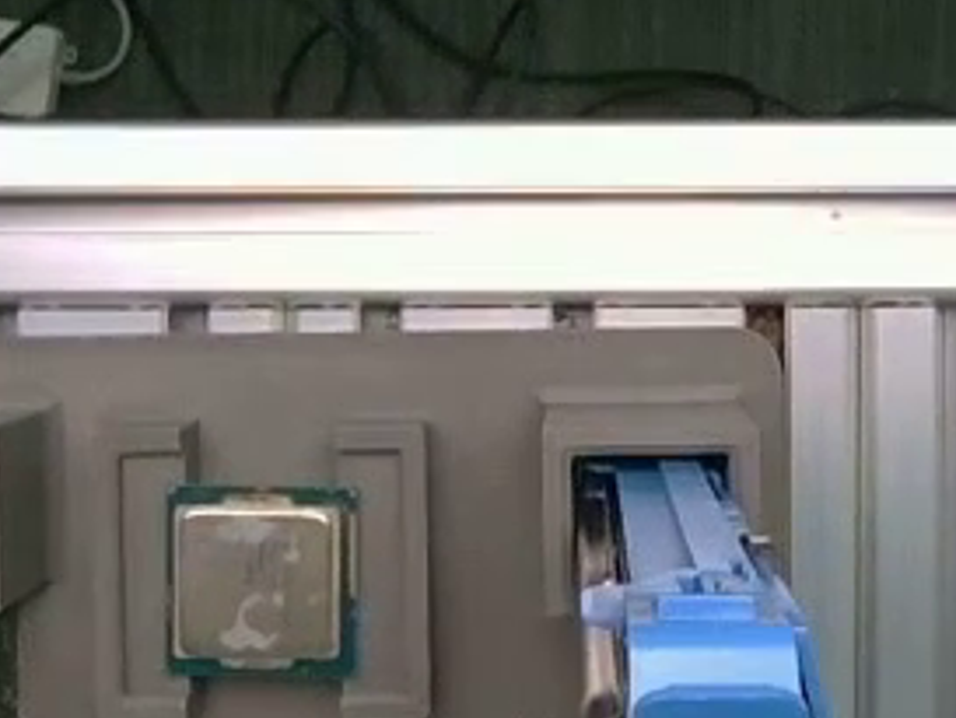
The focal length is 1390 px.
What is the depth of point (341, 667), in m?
0.271
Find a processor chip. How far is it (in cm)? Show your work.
Position in the image: (260, 558)
Endpoints: (260, 492), (260, 674)
Apparent size = 674 − 492 = 182 px
True size ≈ 3.6 cm
Depth = focal length × true size / apparent size = 1390 × 3.6 / 182 = 27.5 cm
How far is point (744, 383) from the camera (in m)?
0.283
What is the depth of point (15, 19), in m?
1.122
